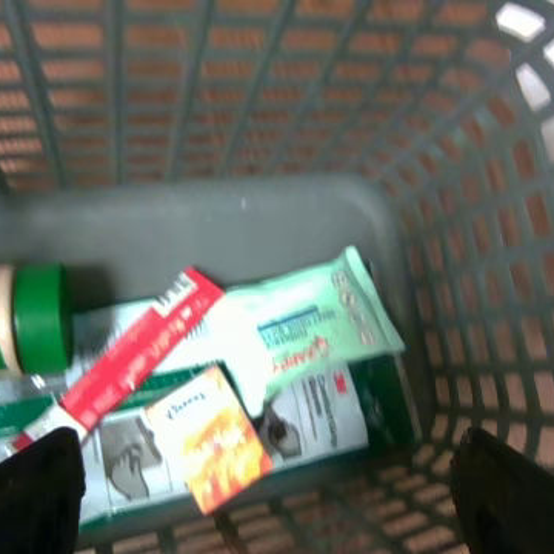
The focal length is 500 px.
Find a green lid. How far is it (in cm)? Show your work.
Position in the image: (42, 310)
Edge pixels: (39, 267), (45, 373)
Apparent size = sqrt((45 - 39)^2 + (373 - 267)^2) = 106 px
Actual size ≈ 6.0 cm
Depth = focal length * actual size / apparent size = 500 * 6.0 / 106 = 28.3 cm
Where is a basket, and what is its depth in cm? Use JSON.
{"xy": [503, 140], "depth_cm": 30.1}
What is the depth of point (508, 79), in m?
0.28
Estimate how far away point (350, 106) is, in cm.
31.1
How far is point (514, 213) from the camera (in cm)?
30.3
